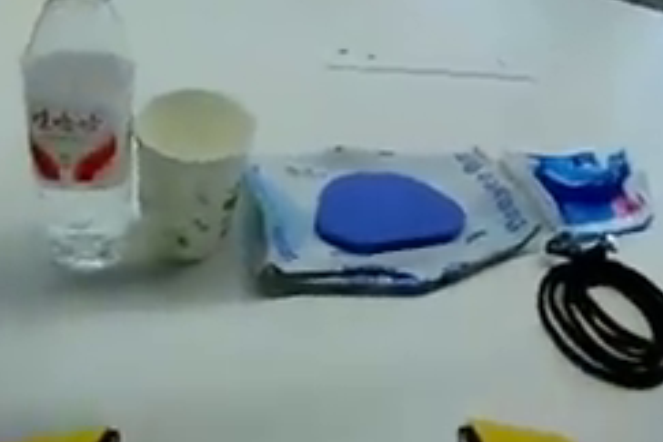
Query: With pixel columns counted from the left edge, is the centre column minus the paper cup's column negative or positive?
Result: positive
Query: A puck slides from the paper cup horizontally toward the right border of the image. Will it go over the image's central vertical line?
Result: yes
